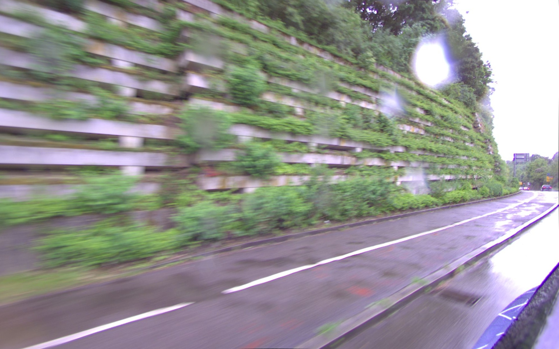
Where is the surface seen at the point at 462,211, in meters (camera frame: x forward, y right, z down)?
(10.50, 6.77, 1.42)

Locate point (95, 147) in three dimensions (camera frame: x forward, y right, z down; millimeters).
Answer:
(5281, -3292, -415)

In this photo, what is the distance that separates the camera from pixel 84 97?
17.4ft

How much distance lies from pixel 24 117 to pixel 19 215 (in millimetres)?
1749

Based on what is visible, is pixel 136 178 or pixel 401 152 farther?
pixel 401 152

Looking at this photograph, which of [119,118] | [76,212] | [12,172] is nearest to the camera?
[76,212]

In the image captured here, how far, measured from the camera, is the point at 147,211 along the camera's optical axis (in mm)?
5014

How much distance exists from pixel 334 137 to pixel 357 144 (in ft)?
4.27

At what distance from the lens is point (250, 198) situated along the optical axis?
18.3ft

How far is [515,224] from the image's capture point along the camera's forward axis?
821cm

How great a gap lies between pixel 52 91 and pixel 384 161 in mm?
9960

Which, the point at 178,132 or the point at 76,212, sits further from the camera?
the point at 178,132

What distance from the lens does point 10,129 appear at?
15.9ft

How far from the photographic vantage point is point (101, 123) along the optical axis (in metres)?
5.45

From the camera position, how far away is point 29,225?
3.99 meters

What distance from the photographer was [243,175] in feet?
21.3

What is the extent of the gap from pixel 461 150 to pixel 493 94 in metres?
40.3

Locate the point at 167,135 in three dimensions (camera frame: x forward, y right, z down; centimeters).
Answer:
(625, -234, -75)

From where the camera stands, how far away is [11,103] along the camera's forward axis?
4.65m

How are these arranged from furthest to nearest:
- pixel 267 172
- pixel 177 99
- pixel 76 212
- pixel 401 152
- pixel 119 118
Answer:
pixel 401 152
pixel 177 99
pixel 267 172
pixel 119 118
pixel 76 212

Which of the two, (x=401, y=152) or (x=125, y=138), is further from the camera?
(x=401, y=152)

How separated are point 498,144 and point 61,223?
141 ft

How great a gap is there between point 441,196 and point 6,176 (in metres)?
13.8
